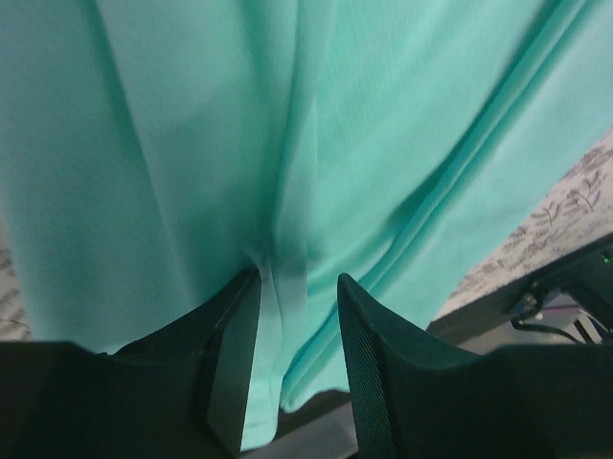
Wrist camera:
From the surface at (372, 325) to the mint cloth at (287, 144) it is 5.8 cm.
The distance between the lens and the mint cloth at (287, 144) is 11.3 cm.
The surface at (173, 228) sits 11.4 cm from the camera.
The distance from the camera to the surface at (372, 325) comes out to 8.8 cm.
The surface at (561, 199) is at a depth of 25.2 cm.
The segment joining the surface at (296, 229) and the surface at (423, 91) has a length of 6.4 cm.
